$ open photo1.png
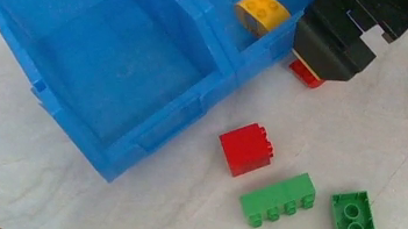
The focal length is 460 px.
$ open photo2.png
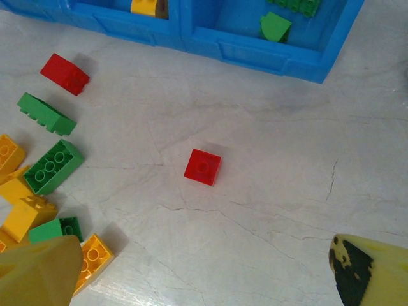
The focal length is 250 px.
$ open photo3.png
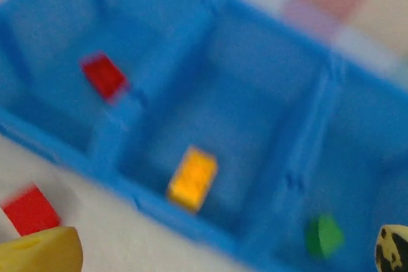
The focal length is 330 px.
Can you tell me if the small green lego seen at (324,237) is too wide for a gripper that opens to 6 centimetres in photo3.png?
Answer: No.
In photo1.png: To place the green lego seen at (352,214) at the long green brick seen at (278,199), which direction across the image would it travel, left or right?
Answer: left
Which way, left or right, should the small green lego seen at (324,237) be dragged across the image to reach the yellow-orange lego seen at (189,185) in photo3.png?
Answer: left
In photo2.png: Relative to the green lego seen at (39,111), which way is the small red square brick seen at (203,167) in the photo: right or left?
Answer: right
